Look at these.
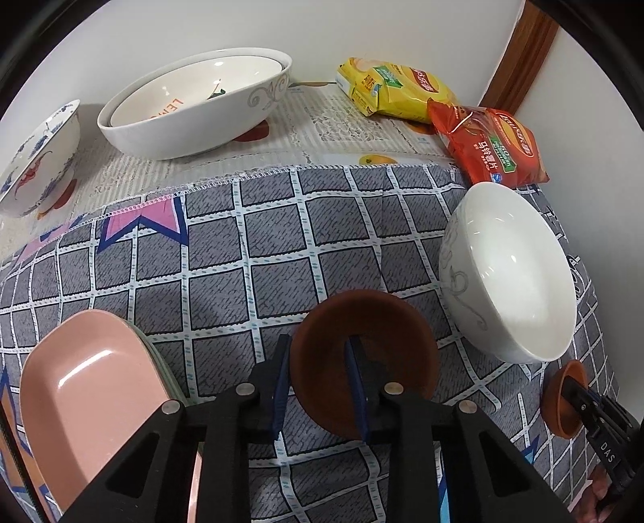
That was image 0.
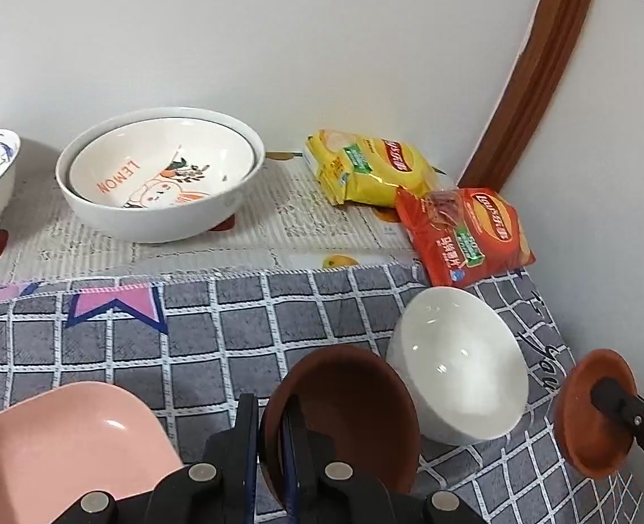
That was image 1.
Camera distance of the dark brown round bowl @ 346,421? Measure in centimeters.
approx. 12.9 centimetres

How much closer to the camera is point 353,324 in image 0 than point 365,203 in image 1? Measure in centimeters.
27.4 centimetres

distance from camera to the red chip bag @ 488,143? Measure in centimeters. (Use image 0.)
approx. 16.7 centimetres

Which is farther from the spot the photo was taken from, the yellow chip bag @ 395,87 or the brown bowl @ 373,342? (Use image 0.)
the yellow chip bag

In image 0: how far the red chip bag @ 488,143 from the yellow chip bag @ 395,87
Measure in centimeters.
approx. 11.8 centimetres

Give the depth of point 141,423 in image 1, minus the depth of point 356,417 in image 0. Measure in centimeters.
7.9 centimetres

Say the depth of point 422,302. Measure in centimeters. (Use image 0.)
approx. 15.3 centimetres

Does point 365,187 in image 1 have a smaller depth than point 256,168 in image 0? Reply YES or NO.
NO

